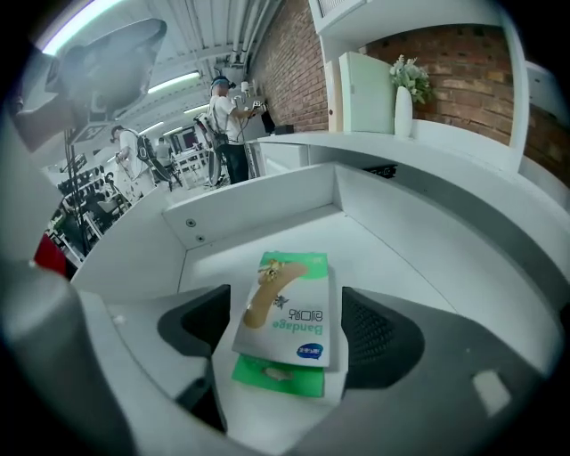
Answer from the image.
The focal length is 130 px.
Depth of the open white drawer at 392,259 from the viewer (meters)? It's roughly 0.148 m from the lens.
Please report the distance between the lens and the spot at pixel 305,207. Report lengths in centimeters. I'd say 24.4 cm.
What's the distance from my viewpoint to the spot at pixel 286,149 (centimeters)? Depth: 26.7 cm.
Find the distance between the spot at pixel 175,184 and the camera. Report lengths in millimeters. Depth: 3270 mm.
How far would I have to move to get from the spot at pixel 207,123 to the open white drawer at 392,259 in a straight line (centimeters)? It's about 171.2 cm.
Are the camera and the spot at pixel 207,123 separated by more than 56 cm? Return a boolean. true
